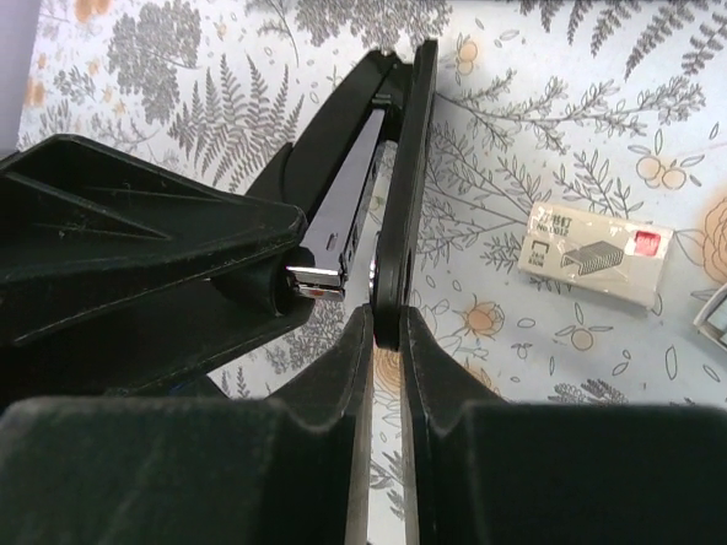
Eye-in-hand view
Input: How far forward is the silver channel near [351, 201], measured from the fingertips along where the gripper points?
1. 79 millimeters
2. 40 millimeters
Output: 2
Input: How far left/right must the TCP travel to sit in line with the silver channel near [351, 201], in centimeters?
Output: Left by 1.3 centimeters
